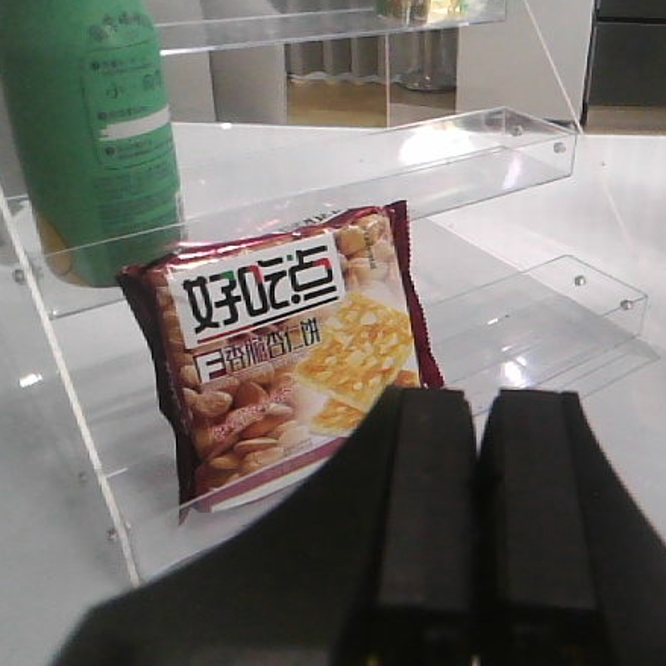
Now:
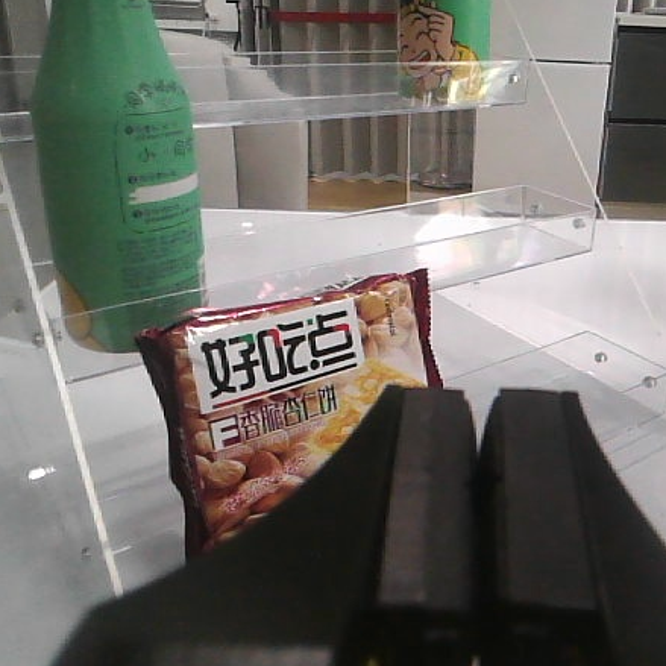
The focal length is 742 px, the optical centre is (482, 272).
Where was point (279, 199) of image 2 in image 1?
[258, 114]
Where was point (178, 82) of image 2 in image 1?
[143, 13]
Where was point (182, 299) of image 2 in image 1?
[161, 234]
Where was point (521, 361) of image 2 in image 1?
[501, 283]
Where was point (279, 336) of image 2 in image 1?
[260, 272]
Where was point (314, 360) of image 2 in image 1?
[296, 294]
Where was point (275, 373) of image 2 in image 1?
[257, 308]
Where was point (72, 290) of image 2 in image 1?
[50, 228]
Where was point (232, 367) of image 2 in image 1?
[215, 304]
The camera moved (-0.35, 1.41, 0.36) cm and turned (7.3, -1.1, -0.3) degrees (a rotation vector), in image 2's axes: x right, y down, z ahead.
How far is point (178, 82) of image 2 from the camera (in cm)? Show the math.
In image 1: (143, 13)
Lens distortion: small
With the camera's turn undone = (143, 13) rotated by (-7.3, 1.1, 0.3) degrees = (173, 115)
Parallax in y = 115 - 82 = 33 px
Pixels from centre = 115 - 272 = -157 px
Depth = (focal length * move down - pixels from centre * move ahead) / parallax = (742 * 1.41 - (-157) * 0.36) / 33 = (1046.22 - (-56.52)) / 33 = 1102.74 / 33 = 33.4 cm
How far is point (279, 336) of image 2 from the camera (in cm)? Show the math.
In image 1: (260, 272)
Lens distortion: small
With the camera's turn undone = (260, 272) rotated by (-7.3, 1.1, 0.3) degrees = (273, 366)
Parallax in y = 366 - 336 = 30 px
Pixels from centre = 366 - 272 = 94 px
Depth = (focal length * move down - pixels from centre * move ahead) / parallax = (742 * 1.41 - 94 * 0.36) / 30 = (1046.22 - 33.84) / 30 = 1012.38 / 30 = 33.7 cm
